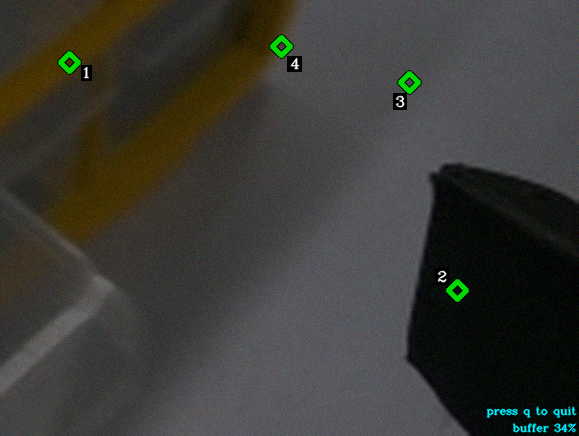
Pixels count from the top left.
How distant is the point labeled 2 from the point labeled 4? 0.376 meters
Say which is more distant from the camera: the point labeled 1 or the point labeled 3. the point labeled 3
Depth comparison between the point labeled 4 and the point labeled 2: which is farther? the point labeled 4
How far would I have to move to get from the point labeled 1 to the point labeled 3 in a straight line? 0.251 meters
